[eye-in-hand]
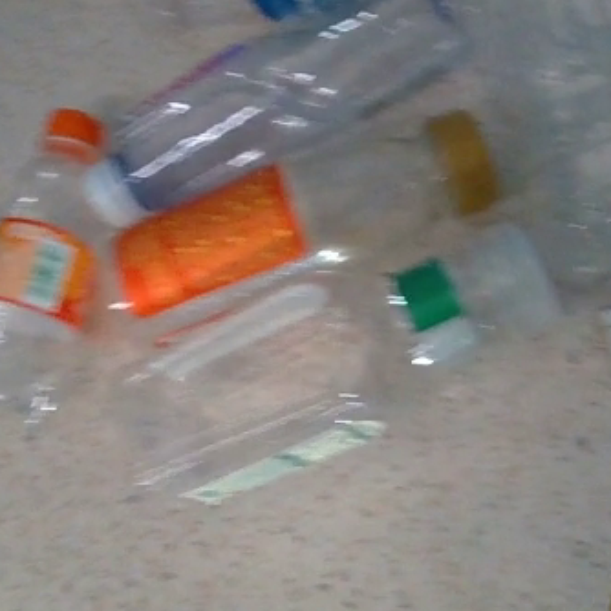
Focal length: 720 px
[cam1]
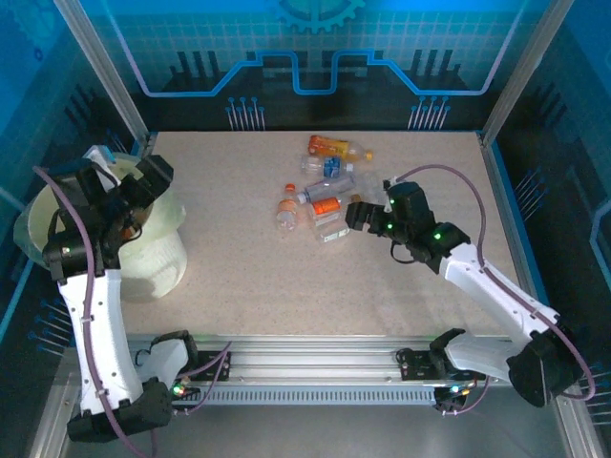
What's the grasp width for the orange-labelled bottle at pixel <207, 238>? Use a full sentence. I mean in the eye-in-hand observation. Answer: The width of the orange-labelled bottle at pixel <207, 238> is 0.044 meters.
